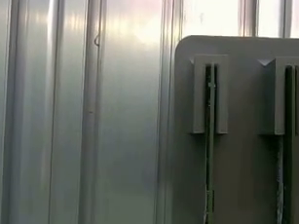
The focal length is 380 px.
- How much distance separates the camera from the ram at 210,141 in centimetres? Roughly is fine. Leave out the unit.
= 17
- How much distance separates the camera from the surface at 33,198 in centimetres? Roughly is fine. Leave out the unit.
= 20
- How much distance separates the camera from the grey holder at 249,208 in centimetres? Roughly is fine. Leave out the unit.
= 19
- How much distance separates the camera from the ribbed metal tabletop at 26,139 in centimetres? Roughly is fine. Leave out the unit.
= 20
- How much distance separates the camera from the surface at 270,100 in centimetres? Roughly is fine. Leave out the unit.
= 18
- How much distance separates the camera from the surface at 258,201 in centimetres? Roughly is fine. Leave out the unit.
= 19
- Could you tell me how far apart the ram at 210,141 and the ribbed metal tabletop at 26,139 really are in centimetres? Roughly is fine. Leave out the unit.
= 10
